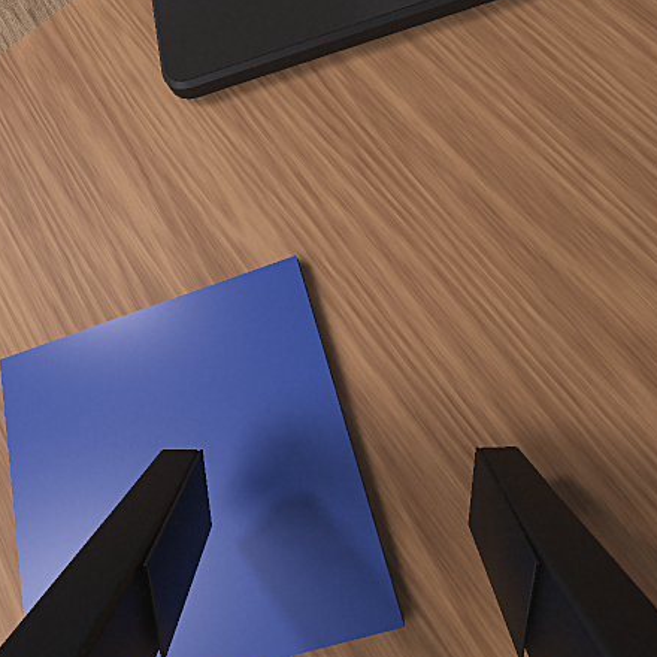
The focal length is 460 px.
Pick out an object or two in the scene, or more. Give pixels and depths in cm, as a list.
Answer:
- tile [262,466]: 13.1 cm

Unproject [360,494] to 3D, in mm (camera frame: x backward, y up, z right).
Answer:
(-125, -45, 9)

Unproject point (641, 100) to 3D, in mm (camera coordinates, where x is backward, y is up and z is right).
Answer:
(-140, 69, 94)

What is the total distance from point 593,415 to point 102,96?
0.20 metres

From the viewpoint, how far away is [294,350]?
13.7 cm

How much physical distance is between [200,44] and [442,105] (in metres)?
0.09

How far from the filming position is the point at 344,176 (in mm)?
152

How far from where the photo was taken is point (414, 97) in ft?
0.51

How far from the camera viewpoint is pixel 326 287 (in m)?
0.14

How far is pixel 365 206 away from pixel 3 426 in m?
0.14

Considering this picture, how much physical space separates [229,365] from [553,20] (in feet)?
0.50

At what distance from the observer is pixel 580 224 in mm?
135

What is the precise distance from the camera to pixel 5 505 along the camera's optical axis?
148 millimetres

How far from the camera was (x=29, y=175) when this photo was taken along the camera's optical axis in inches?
6.97

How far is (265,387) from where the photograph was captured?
13.7 cm
